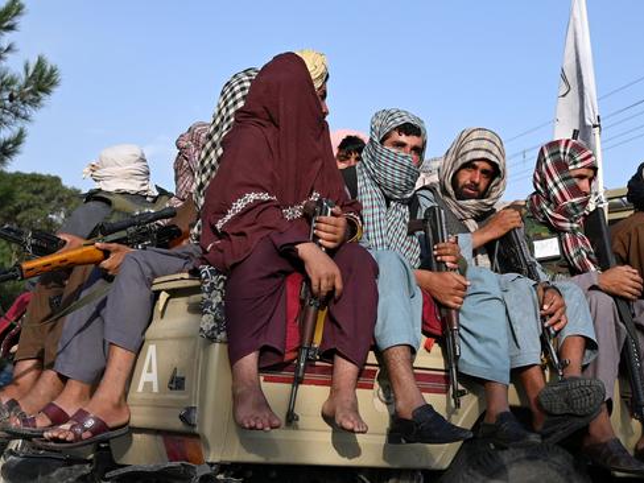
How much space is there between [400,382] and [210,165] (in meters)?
1.35

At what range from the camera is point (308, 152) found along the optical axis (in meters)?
4.45

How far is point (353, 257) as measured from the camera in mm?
4233

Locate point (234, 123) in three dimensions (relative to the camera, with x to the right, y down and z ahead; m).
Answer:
(-0.37, -0.49, 4.54)

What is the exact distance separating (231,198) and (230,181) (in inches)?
2.9

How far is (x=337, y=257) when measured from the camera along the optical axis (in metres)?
4.26

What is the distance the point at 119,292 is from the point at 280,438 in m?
1.04

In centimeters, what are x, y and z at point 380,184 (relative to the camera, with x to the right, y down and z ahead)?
(28, -27, 515)

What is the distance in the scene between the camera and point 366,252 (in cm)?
431

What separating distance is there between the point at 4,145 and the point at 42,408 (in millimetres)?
8255

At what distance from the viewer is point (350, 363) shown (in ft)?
13.4

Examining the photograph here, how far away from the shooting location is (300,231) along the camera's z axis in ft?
13.8

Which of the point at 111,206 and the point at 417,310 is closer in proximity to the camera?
the point at 417,310

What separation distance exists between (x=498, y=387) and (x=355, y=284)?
0.81 meters

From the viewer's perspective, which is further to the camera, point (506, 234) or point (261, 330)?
point (506, 234)

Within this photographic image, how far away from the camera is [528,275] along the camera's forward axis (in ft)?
17.4

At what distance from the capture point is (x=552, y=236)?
575cm

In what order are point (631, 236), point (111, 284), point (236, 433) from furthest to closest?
point (631, 236) → point (111, 284) → point (236, 433)

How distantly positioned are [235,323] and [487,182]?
7.27 ft

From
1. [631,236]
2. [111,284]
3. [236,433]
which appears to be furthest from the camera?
[631,236]

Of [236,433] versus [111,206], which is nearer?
[236,433]

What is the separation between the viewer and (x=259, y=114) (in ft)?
14.5

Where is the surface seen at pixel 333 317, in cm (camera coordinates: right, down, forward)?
(4, 29, 411)
